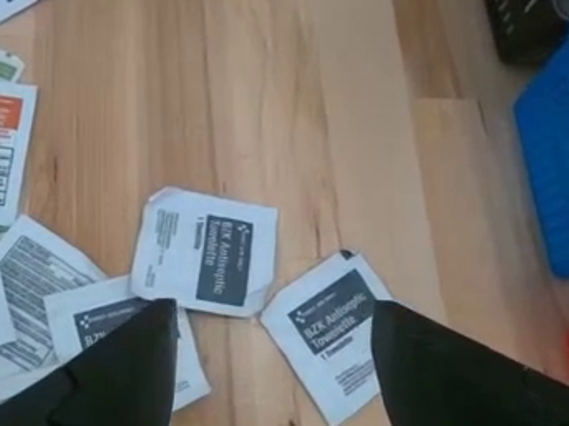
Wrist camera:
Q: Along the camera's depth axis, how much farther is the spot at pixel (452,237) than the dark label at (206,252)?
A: 0.036 m
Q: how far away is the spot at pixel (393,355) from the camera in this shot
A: 0.097 m
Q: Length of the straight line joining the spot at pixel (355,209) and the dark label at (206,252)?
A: 0.071 m
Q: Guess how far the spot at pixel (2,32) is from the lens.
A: 0.224 m
